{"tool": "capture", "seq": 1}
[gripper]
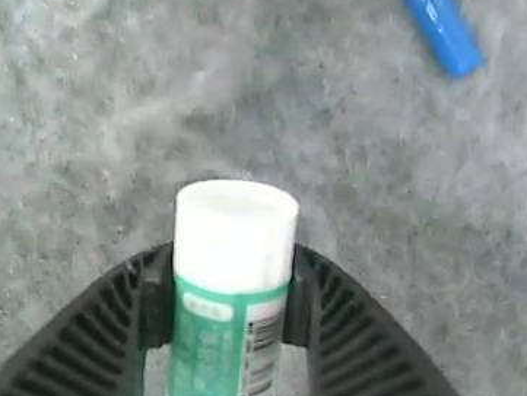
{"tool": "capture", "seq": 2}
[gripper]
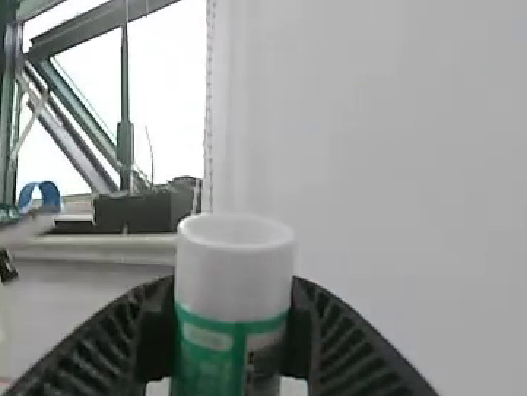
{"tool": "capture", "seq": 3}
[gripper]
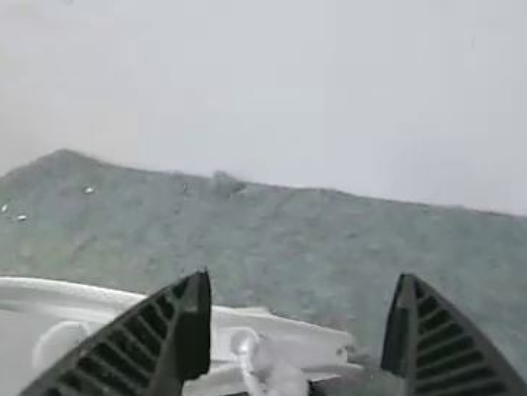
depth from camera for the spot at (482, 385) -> 9.5 centimetres
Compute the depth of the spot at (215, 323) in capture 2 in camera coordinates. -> 11.4 centimetres
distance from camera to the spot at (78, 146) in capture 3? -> 83.6 centimetres
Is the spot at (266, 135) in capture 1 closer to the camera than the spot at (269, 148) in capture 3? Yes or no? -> Yes
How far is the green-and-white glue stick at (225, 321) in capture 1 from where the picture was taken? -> 11.6 centimetres
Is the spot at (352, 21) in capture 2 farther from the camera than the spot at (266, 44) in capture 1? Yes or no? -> Yes
